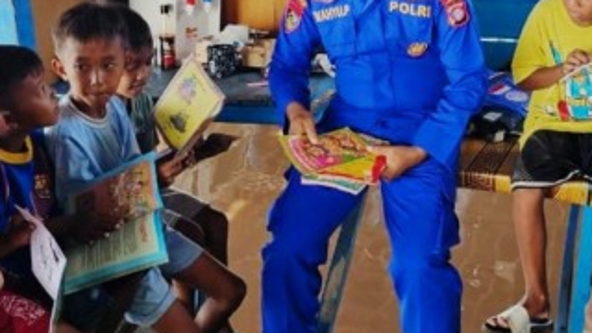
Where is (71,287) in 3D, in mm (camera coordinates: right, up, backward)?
(-508, -273, -2118)

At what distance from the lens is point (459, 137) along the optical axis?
261 centimetres

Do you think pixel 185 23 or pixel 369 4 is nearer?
pixel 369 4

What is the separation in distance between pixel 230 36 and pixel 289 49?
1.32 meters

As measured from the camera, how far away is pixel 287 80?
2844 mm

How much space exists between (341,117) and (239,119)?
0.78 metres

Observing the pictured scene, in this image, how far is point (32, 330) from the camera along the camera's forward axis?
203 cm

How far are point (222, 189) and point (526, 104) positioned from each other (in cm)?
306

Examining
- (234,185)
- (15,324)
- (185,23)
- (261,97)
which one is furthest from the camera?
(234,185)

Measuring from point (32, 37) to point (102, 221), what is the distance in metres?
1.03

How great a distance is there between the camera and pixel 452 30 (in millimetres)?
2600

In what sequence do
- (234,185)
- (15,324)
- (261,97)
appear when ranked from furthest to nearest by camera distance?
1. (234,185)
2. (261,97)
3. (15,324)

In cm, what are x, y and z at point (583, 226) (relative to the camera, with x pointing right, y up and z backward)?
(82, -17, -267)

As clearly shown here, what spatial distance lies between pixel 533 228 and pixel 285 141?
0.78 m

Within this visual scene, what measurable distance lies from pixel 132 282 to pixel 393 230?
73 cm

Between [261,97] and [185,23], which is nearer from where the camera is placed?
[261,97]

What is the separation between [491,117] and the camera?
10.4 ft

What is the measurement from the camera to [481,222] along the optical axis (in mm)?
5308

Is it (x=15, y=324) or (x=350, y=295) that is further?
(x=350, y=295)

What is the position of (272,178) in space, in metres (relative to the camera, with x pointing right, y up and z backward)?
(-0.15, -0.08, -6.20)

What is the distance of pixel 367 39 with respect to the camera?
2.69 m

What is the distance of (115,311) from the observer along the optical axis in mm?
2298

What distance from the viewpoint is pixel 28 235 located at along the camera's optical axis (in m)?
2.06
